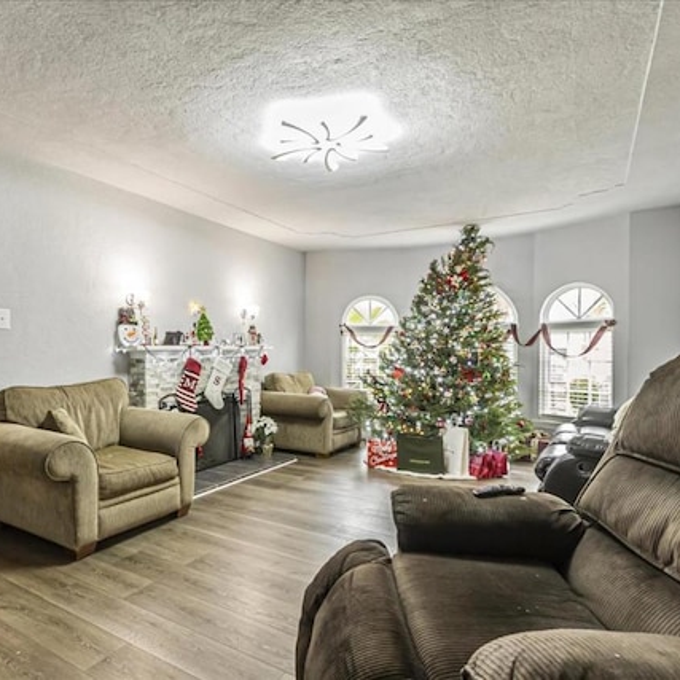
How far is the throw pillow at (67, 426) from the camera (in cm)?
304.6
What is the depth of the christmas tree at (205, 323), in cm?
481.6
